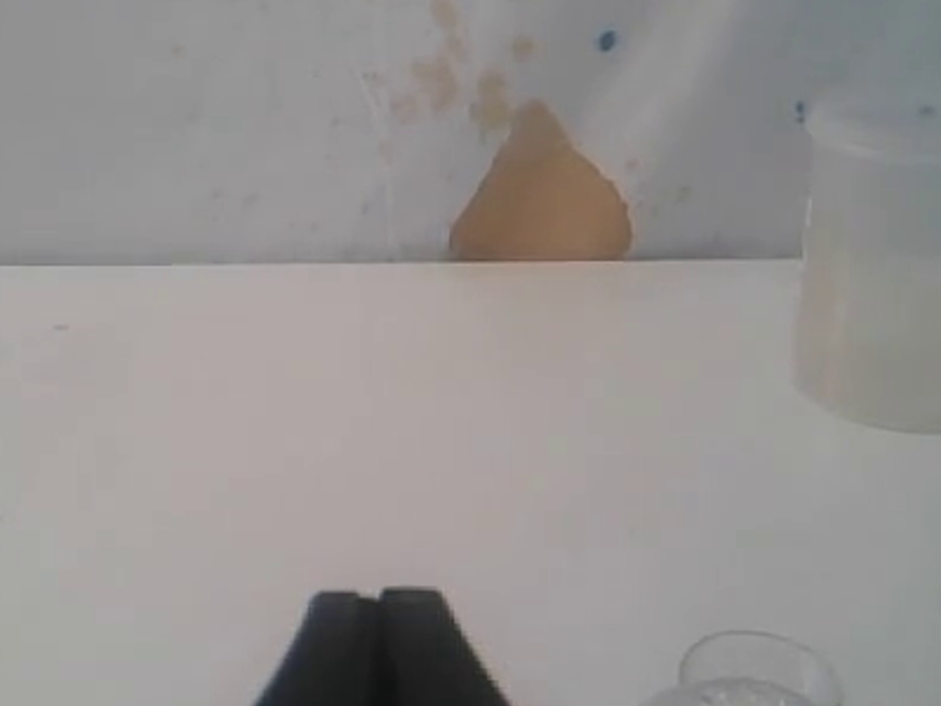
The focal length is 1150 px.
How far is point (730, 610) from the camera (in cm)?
41.8
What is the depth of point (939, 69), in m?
0.636
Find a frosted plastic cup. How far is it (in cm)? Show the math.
Position in the image: (928, 175)
Opposite edges: (918, 429), (937, 86)
Span in the image = √((937 - 918)² + (429 - 86)²) = 344 px
True span ≈ 15.0 cm
Depth = focal length × true span / span in the image = 1150 × 15.0 / 344 = 50.1 cm
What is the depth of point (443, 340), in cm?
62.1
